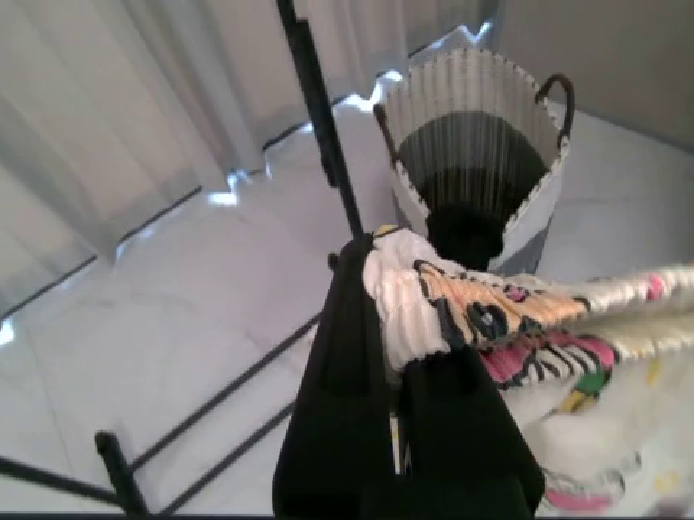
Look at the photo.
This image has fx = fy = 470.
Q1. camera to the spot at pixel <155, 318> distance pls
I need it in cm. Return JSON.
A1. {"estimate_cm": 131.7}

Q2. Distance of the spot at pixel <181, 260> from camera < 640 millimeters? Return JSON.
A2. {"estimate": false}

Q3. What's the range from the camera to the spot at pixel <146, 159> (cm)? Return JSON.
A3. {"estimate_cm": 143.9}

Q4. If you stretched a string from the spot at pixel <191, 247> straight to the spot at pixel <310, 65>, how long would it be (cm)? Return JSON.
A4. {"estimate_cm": 95.1}

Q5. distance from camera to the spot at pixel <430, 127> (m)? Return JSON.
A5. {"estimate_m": 1.118}

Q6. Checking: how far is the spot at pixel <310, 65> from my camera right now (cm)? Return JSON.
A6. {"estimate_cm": 63.7}

